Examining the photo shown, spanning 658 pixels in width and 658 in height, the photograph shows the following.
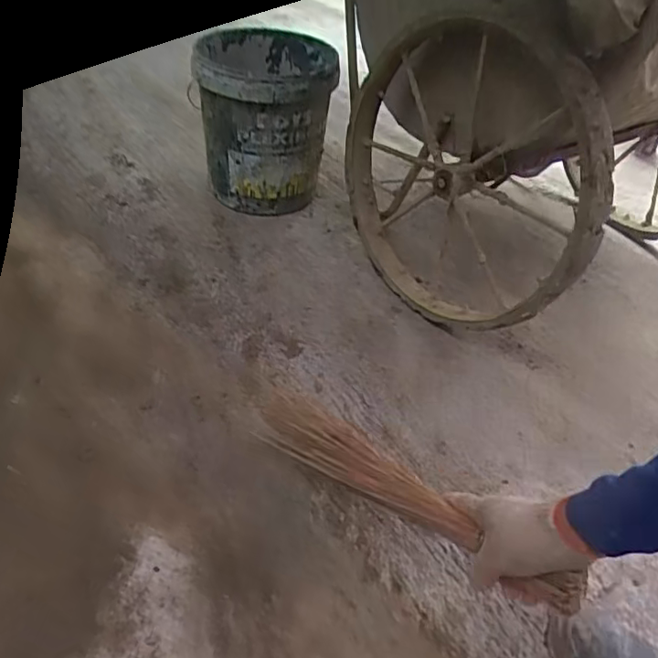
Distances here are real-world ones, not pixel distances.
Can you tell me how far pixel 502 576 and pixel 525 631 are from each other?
0.810ft

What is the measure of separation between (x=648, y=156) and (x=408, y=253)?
1.007m

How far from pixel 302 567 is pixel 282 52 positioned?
1.081 m

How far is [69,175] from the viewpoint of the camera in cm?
138.9

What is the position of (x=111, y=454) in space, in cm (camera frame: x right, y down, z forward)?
(-32.7, 19.0, 88.3)

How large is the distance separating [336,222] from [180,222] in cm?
35.1

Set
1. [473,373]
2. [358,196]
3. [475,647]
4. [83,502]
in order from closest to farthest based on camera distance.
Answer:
[475,647]
[83,502]
[473,373]
[358,196]

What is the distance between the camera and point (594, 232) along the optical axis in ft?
2.698

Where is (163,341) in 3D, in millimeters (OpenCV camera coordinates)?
(-298, 22, 1053)

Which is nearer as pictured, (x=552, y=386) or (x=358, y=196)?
(x=552, y=386)

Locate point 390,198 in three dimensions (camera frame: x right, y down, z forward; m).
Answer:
(0.140, -0.296, 1.330)

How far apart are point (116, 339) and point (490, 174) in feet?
2.358

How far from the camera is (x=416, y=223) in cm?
121.8

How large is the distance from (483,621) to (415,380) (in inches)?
15.74

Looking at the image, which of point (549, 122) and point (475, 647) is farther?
point (549, 122)

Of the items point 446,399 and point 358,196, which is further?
point 358,196

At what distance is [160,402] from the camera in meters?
0.963

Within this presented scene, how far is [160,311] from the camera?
1108mm

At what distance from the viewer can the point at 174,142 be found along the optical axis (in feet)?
5.070

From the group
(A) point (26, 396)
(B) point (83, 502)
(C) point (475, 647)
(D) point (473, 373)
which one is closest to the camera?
(C) point (475, 647)

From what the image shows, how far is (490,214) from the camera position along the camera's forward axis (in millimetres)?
1343

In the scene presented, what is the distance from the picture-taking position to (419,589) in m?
0.767

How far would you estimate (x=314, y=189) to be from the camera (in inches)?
54.44
